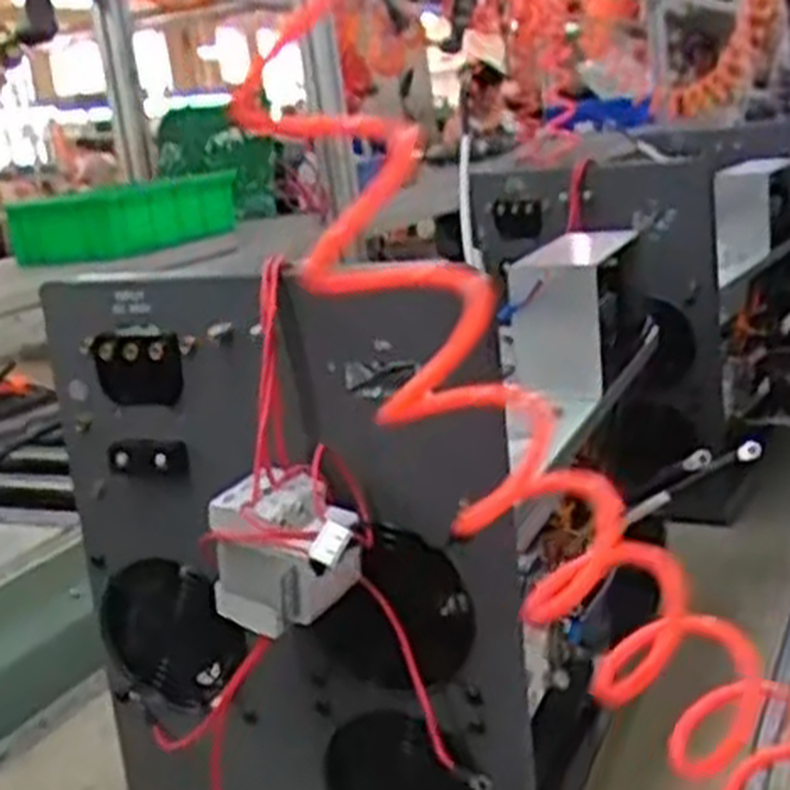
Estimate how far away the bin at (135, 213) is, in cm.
133.7
